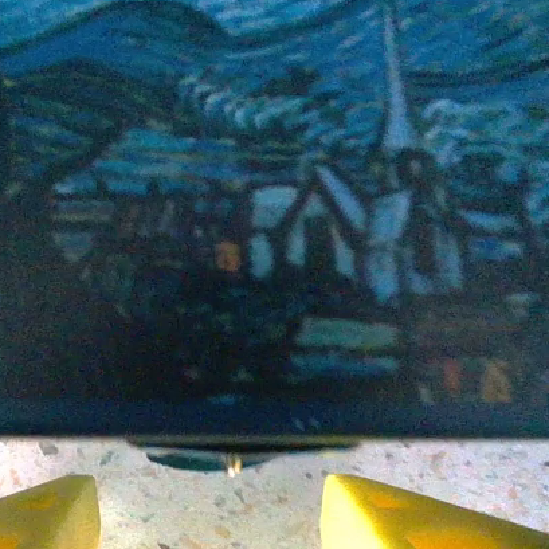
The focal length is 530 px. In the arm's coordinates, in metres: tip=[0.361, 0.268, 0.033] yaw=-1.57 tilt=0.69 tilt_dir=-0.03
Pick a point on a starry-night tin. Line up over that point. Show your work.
Starry-night tin: at (200, 208)
Going straight down, the gripper lands at: (207, 490)
Offset right in the image ≈ -0.002 m
Offset up in the image ≈ 0.031 m
Image right, in the arm's axes = (cos(yaw), sin(yaw)) = (cos(-1.57), sin(-1.57)) = (0.001, -1.000)
Image up, in the arm's axes = (-sin(yaw), cos(yaw)) = (1.000, 0.001)
Move = offset right × image right + offset up × image up = -0.002 × (0.001, -1.000) + 0.031 × (1.000, 0.001) = (0.031, 0.002) m
Target = tip + move = (0.361, 0.268) + (0.031, 0.002) = (0.392, 0.270) m
Distance to move = √(0.031² + 0.002²) = 0.031 m
Already lined up (within 0.02 m)? 0.031 ≥ 0.02, so no
